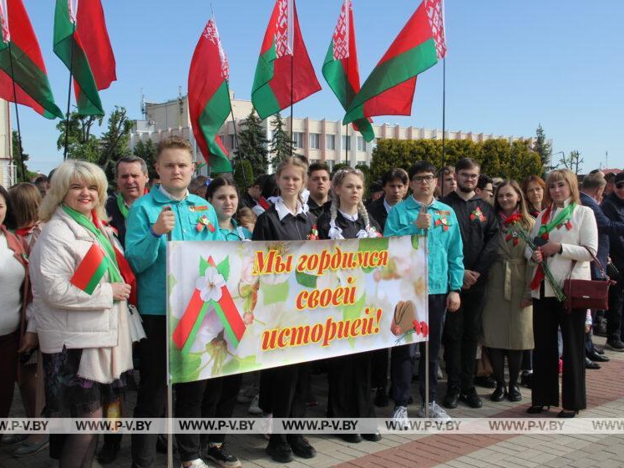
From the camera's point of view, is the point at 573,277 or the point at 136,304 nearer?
the point at 136,304

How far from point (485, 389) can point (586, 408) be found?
1.07 m

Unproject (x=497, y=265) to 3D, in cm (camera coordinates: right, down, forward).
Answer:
(194, 33, 612)

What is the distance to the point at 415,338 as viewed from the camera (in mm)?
4918

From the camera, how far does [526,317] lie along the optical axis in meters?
6.10

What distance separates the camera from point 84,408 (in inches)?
136

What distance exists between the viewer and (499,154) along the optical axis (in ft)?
210

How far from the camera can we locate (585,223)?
5.35 meters

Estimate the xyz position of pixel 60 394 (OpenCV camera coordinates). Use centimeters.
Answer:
(-148, 94, 348)

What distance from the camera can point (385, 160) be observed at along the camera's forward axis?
63.1m

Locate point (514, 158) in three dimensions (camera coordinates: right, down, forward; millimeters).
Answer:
(22331, -8351, 64702)

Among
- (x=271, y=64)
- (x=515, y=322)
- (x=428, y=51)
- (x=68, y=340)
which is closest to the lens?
(x=68, y=340)

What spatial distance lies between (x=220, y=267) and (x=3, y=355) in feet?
5.52

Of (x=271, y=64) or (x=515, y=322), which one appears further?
(x=271, y=64)

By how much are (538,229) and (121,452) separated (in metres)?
4.25

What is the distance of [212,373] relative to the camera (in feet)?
12.4

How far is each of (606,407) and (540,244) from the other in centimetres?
175

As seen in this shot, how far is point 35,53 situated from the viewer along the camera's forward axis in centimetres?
750

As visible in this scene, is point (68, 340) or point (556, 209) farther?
point (556, 209)

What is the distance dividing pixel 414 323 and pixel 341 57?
17.0 feet

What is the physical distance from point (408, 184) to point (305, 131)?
74.1 meters

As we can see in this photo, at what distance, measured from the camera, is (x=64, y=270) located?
11.1 feet

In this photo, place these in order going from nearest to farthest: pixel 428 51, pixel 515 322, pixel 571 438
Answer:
pixel 571 438 → pixel 515 322 → pixel 428 51
